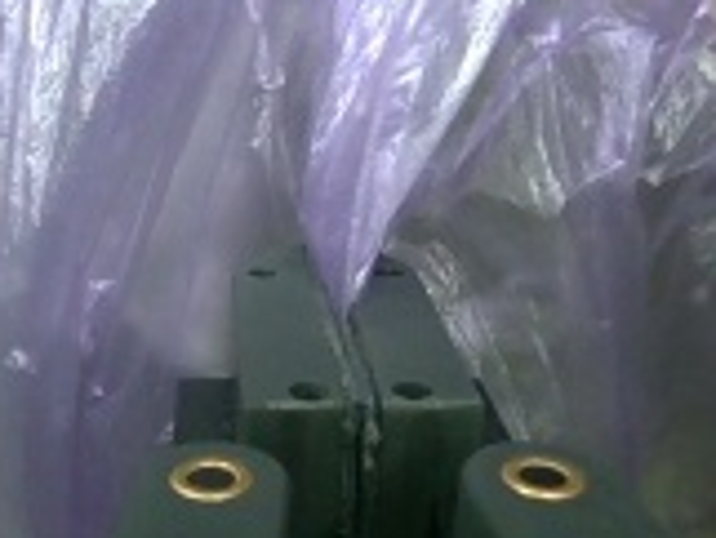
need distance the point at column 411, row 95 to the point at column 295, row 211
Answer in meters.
0.021 m
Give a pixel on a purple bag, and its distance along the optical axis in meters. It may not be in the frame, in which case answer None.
column 366, row 73, 0.109 m
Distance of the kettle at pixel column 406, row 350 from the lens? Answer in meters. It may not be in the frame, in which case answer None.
None
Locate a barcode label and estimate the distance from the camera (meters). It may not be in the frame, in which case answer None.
None
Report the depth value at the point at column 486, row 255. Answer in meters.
0.116 m
